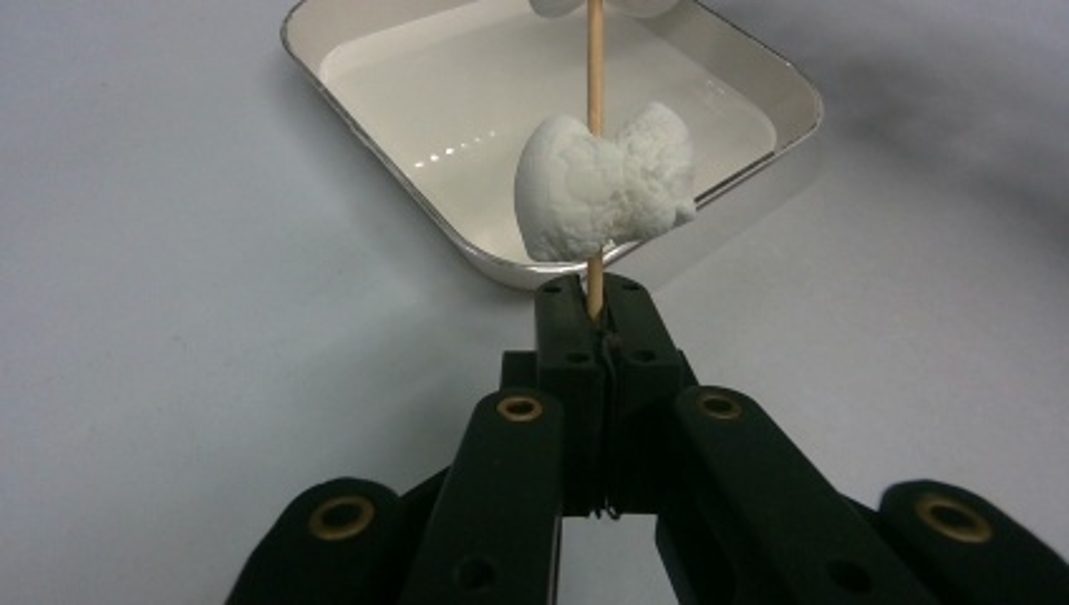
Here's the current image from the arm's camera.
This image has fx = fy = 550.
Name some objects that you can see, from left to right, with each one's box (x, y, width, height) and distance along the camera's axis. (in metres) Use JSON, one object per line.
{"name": "white metal tray", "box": [282, 0, 540, 287], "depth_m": 0.198}
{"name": "white marshmallow", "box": [514, 103, 182, 159], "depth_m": 0.105}

